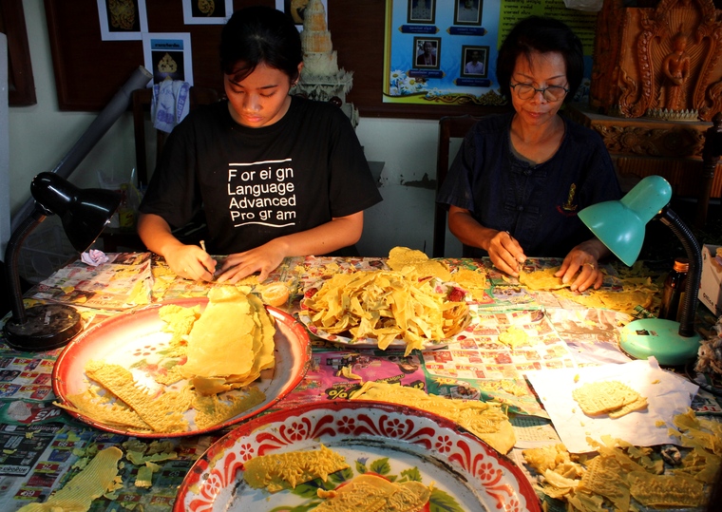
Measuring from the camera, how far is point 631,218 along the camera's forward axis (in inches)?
52.6

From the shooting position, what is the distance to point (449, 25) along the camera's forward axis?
10.6 feet

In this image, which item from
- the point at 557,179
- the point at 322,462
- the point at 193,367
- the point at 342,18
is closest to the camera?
the point at 322,462

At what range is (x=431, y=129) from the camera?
3436 millimetres

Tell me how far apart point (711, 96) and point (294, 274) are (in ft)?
7.19

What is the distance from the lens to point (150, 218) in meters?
2.18

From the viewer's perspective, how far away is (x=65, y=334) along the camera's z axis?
1471 millimetres

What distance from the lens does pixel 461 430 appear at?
1.07 metres

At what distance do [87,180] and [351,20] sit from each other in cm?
195

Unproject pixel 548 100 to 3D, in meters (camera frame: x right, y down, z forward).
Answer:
(0.66, -0.55, 2.04)

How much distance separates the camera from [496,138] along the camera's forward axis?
2346 mm

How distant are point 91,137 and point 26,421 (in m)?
2.60

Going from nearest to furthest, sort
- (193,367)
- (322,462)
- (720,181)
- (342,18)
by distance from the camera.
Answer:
1. (322,462)
2. (193,367)
3. (720,181)
4. (342,18)

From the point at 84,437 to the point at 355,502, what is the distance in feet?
1.88

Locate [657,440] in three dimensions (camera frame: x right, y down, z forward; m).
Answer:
(0.59, 0.37, 1.15)

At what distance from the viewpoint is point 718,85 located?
2674mm

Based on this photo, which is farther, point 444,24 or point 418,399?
point 444,24

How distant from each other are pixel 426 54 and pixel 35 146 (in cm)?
250

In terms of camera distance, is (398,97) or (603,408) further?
(398,97)

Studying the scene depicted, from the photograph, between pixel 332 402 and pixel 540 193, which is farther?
pixel 540 193

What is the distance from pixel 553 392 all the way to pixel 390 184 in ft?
8.05

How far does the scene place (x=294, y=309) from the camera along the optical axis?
1.67 m

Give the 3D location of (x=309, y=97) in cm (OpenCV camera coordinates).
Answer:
(-27, -83, 302)
